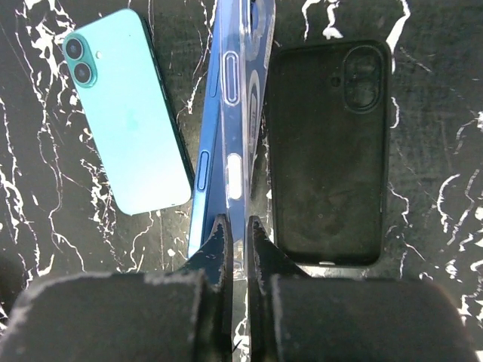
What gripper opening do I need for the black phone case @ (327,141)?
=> Somewhere near 0.077 m.
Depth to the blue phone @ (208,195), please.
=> Around 0.124 m.
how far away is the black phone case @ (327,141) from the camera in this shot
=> I'd say 0.199 m.
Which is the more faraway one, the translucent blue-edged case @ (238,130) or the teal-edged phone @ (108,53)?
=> I think the teal-edged phone.
